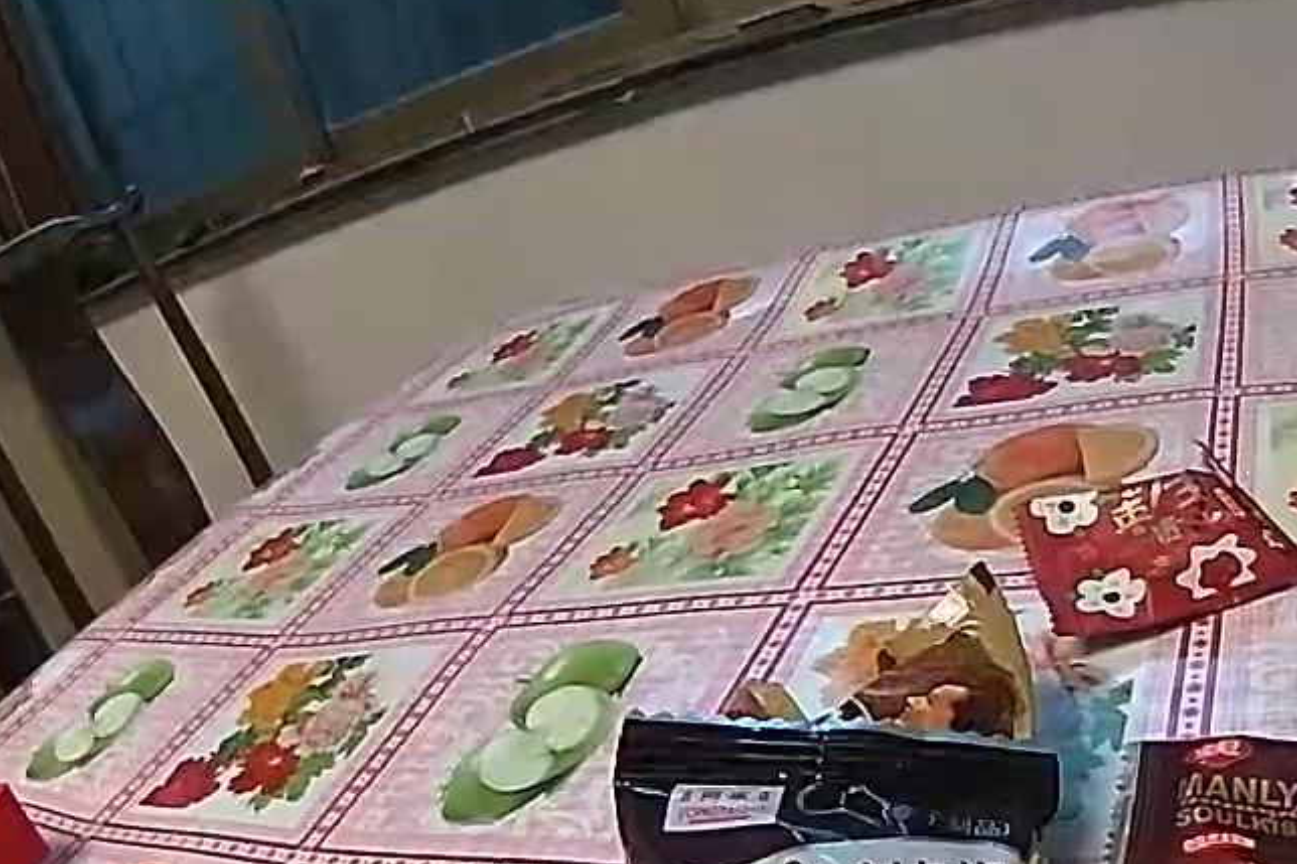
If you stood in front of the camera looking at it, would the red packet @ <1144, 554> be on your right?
no
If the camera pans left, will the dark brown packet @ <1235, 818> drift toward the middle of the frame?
no
